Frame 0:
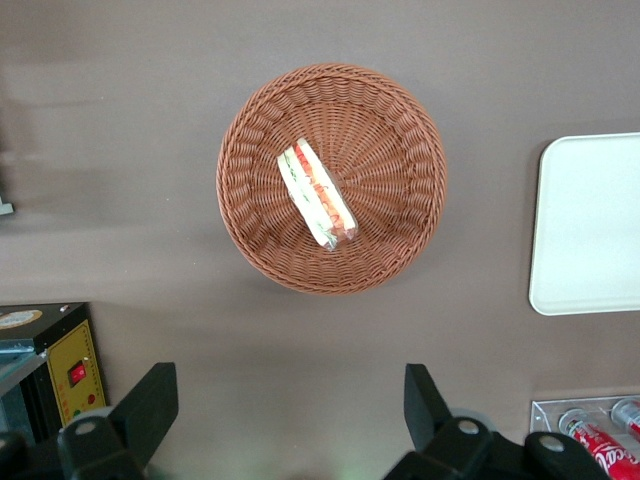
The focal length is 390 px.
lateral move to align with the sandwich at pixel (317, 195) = right by 0.3 in
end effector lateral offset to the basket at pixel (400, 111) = right by 4.4 in
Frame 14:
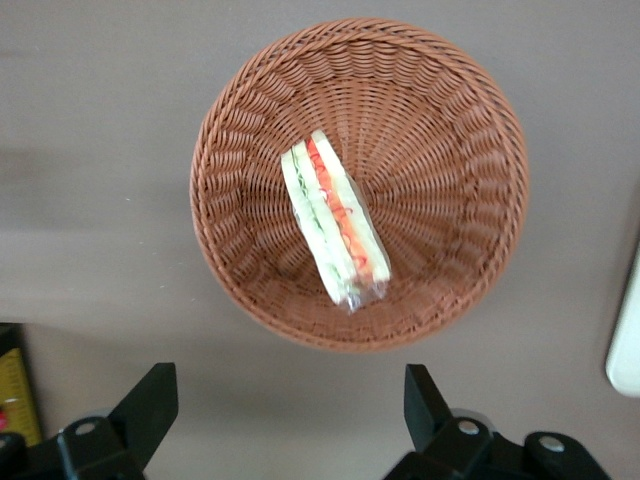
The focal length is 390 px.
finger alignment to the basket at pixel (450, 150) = right by 5.3 in; up by 4.2 in
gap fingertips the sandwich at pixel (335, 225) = 6.1 in
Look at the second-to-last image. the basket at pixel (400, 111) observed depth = 19.2 in
